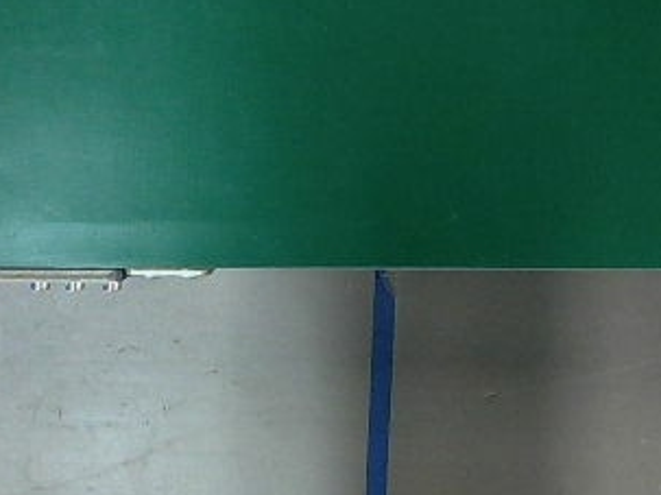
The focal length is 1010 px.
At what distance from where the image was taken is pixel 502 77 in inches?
15.57

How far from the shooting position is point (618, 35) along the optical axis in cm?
39.5

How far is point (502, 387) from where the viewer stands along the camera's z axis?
1.565ft

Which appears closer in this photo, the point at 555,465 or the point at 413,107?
the point at 413,107

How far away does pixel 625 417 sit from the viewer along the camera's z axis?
0.480 metres

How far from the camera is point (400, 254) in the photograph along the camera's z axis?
1.316ft

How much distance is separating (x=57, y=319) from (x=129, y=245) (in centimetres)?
9.2

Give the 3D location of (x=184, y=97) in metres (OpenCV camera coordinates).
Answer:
(-0.057, -0.058, 0.393)

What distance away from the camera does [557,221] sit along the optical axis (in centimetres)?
40.1

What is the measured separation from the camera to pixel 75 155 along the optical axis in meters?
0.394

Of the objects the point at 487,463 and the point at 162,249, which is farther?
the point at 487,463

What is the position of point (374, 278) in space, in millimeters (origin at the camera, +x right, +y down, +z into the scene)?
(20, 14, 469)

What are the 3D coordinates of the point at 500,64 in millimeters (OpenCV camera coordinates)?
(65, -70, 395)

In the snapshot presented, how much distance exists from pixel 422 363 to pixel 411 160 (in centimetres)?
11.8

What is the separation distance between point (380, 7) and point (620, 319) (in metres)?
0.190

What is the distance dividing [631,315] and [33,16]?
0.964ft

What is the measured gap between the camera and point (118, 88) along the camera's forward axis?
0.392 metres

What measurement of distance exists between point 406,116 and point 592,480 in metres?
0.209

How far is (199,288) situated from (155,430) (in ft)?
0.236

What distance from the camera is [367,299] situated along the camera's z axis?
18.52 inches

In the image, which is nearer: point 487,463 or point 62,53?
point 62,53
